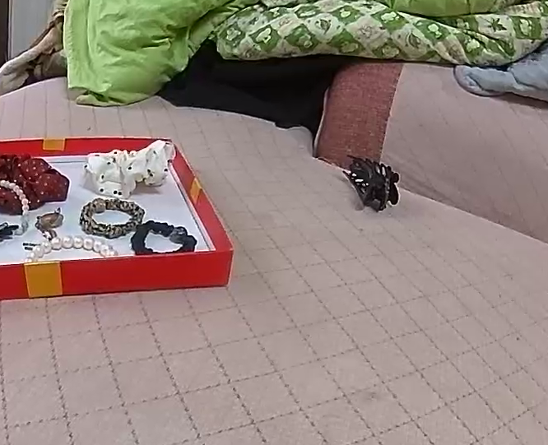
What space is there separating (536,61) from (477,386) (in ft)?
1.72

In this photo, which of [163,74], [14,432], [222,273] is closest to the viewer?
[14,432]

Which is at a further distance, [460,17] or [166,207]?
[460,17]

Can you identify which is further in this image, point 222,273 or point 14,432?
point 222,273

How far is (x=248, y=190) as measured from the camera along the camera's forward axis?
22.28 inches

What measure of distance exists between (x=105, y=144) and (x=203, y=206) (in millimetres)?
186

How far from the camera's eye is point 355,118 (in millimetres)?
726

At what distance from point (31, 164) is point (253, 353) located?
0.935 ft

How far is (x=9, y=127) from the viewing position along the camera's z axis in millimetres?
643

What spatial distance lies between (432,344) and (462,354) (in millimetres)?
26

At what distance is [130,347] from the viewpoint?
30.6 centimetres

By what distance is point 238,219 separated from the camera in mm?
497

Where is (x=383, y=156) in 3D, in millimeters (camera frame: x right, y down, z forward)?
(157, -98, 717)

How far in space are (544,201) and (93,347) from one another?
62.7cm

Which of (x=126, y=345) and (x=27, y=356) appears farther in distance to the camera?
(x=126, y=345)

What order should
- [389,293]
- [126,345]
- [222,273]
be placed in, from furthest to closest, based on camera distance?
1. [389,293]
2. [222,273]
3. [126,345]

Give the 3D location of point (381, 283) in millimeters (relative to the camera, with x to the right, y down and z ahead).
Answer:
(94, 52, 434)

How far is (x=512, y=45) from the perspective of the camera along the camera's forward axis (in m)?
0.65

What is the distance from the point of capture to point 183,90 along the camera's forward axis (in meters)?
0.78

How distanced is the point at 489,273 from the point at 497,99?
0.31m

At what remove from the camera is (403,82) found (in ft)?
2.30

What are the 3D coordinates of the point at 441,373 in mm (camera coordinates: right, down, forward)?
(123, 106, 342)

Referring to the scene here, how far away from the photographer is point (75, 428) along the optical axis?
0.24 m
